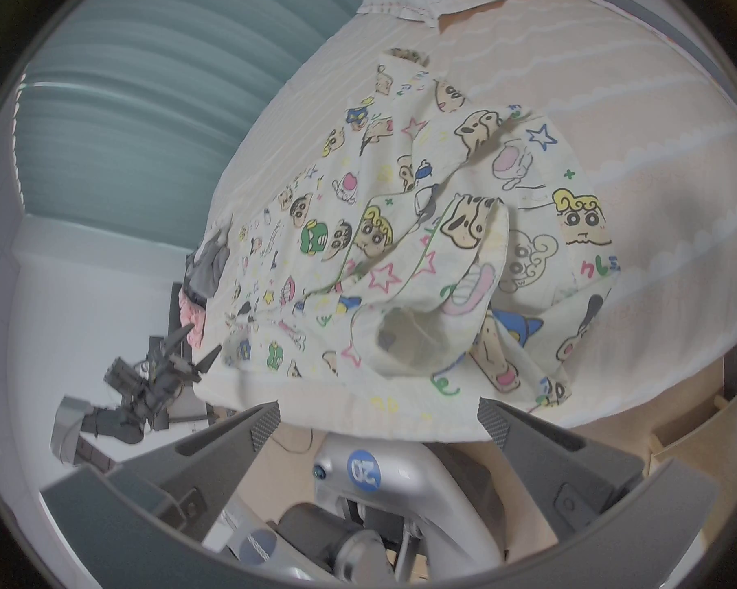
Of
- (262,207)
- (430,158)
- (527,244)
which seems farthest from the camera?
(262,207)

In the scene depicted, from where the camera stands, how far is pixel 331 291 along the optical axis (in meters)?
0.22

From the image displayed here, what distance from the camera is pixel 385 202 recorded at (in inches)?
7.43

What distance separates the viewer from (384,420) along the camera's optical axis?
181 millimetres

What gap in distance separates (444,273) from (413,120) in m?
0.17

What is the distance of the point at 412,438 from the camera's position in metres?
0.17

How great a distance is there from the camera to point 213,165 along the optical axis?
1.30 m

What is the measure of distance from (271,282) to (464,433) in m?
0.33

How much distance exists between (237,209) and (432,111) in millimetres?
695

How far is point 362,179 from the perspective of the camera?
8.43 inches

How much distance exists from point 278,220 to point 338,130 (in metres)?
0.20

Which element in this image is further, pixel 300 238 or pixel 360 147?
pixel 300 238

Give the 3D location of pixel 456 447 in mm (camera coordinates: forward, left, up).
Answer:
(476, -243, -425)

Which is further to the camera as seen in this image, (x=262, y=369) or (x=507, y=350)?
(x=262, y=369)

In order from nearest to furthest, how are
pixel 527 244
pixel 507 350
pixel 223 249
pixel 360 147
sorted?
pixel 507 350
pixel 527 244
pixel 360 147
pixel 223 249

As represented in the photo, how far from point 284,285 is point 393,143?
24.1cm

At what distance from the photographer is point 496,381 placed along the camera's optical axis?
10.0 cm

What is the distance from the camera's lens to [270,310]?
0.30 metres

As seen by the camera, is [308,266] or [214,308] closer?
[308,266]

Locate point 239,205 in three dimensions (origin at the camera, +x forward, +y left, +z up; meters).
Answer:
(0.620, 0.436, 0.302)

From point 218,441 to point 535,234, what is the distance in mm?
193

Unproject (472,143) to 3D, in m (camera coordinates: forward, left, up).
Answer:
(0.133, -0.080, 0.118)

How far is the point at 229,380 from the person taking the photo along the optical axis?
456 millimetres
